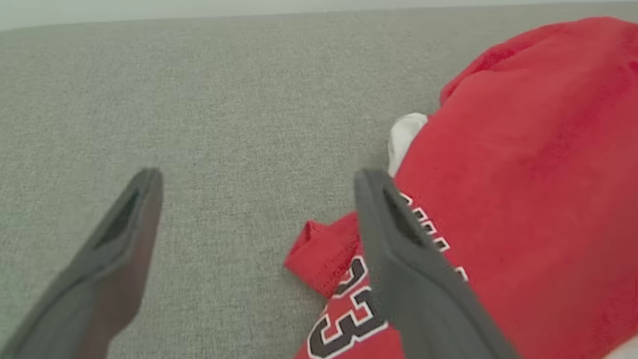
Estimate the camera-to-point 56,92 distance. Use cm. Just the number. 30.4
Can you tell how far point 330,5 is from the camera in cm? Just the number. 58.8
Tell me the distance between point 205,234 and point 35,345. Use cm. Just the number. 16.5
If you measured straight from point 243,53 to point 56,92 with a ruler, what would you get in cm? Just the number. 13.6
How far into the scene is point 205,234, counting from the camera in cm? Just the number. 22.6
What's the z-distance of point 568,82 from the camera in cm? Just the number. 23.5
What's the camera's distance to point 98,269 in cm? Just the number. 7.5
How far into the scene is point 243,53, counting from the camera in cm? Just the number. 35.2
